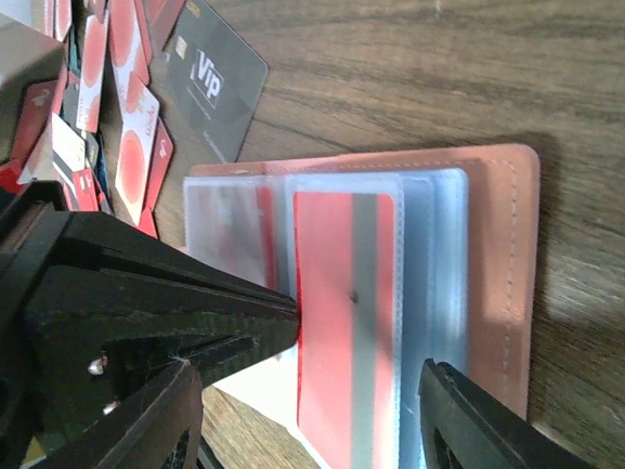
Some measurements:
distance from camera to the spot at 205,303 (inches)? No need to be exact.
5 in

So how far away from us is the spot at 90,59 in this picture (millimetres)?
316 mm

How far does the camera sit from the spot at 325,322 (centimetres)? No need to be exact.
13 cm

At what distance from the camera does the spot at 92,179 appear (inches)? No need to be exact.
13 in

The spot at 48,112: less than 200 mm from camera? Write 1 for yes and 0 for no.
1

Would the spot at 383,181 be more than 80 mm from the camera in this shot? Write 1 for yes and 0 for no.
1

